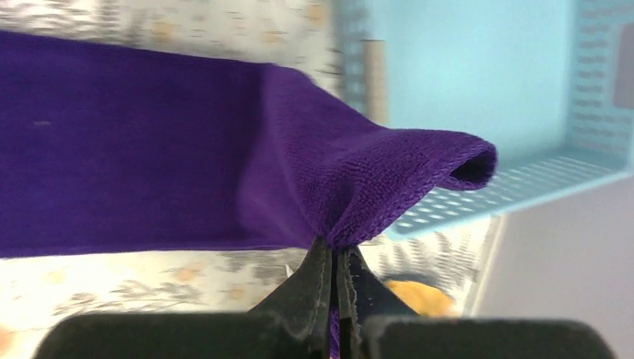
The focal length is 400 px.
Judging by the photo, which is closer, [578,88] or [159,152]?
[159,152]

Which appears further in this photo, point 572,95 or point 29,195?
point 572,95

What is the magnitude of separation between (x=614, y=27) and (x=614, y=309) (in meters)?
0.277

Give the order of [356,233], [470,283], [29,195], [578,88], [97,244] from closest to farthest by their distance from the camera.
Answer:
[356,233] → [29,195] → [97,244] → [578,88] → [470,283]

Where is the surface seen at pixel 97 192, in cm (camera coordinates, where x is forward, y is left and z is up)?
(28.8, 15.4, -1.0)

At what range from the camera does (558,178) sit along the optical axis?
37.5cm

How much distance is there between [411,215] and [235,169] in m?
0.147

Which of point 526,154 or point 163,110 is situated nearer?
point 163,110

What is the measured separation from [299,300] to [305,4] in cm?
28.3

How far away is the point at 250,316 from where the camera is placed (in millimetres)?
33

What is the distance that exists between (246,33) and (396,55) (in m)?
0.130

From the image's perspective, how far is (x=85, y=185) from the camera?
0.934ft

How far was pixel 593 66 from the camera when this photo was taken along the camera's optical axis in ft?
1.282

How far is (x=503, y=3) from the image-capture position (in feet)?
1.232

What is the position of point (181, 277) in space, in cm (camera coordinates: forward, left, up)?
(33.1, 11.1, -8.1)

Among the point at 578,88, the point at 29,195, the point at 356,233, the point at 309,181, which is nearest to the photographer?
the point at 356,233

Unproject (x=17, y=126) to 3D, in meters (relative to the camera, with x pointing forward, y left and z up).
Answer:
(0.263, 0.190, 0.033)

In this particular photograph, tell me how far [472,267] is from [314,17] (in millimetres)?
320

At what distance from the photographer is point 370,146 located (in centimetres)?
14.4

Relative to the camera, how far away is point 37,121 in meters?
0.266

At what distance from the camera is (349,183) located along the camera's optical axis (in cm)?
13.6

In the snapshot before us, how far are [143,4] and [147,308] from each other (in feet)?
0.754

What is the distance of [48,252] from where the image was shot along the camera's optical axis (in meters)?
0.285
